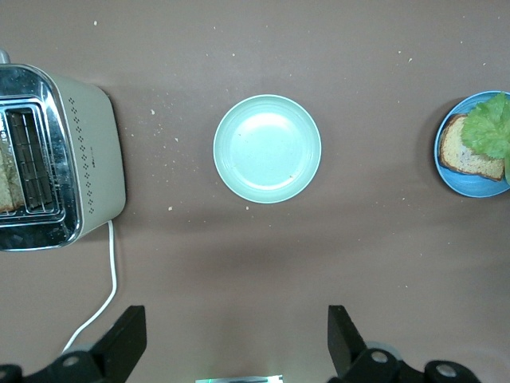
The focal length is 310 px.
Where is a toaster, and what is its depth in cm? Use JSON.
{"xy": [62, 187], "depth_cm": 41.5}
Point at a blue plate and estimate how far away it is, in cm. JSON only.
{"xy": [266, 149], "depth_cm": 58.5}
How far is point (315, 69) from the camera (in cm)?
56.5
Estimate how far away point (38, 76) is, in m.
0.388
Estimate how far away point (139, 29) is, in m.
0.545
